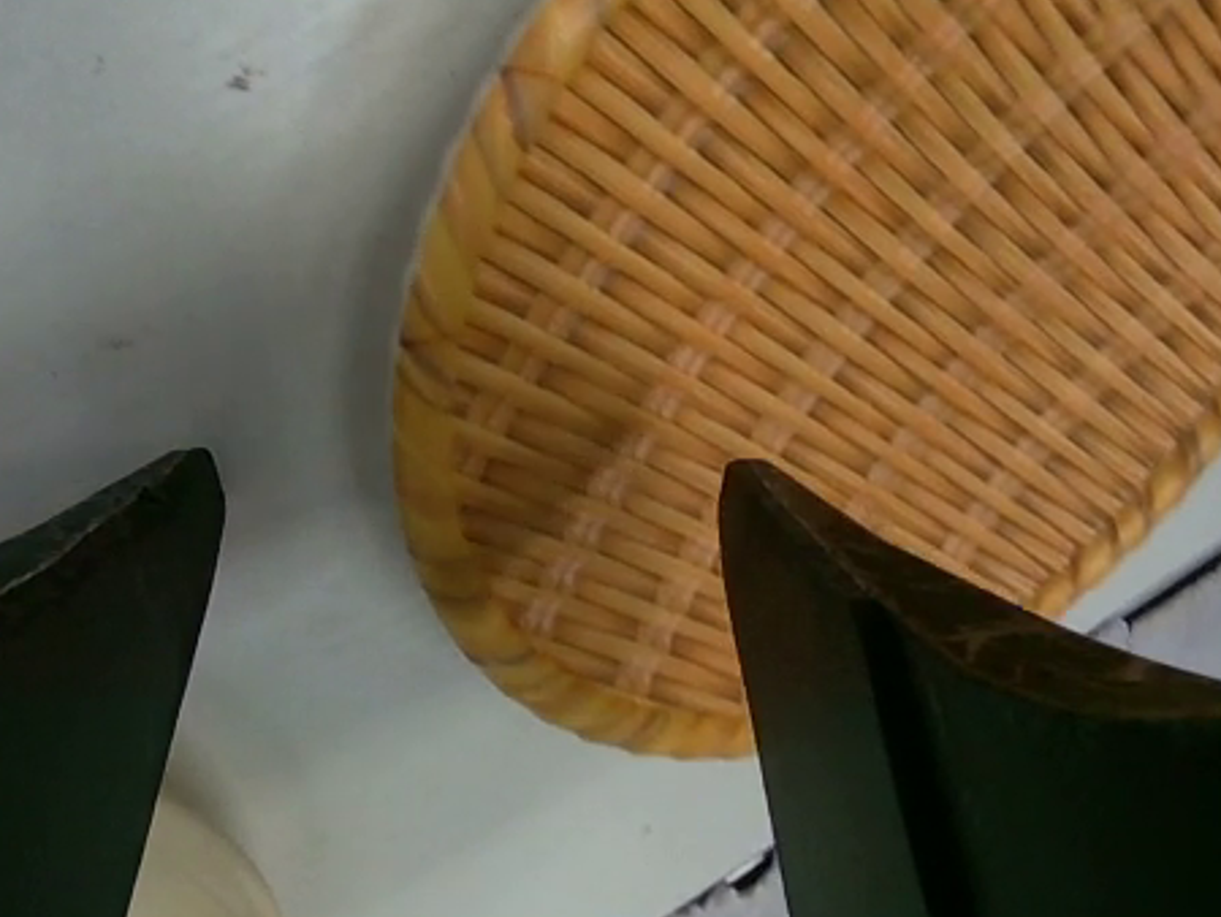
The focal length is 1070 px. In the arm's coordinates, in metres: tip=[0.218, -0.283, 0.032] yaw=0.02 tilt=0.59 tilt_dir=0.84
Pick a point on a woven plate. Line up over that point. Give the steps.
Woven plate: at (932, 161)
Where the gripper would land: (465, 480)
Gap right in the image ≈ 0.078 m
Gap up in the image ≈ 0.036 m
Image right, in the arm's axes = (cos(yaw), sin(yaw)) = (cos(0.02), sin(0.02)) = (1.000, 0.020)
Image up, in the arm's axes = (-sin(yaw), cos(yaw)) = (-0.020, 1.000)
Move = gap right × image right + gap up × image up = 0.078 × (1.000, 0.020) + 0.036 × (-0.020, 1.000) = (0.077, 0.038) m
Goal = tip + move = (0.218, -0.283) + (0.077, 0.038) = (0.295, -0.245) m
Distance to move = √(0.077² + 0.038²) = 0.086 m
Lined up before the move (within 0.02 m)? 0.086 ≥ 0.02, so no
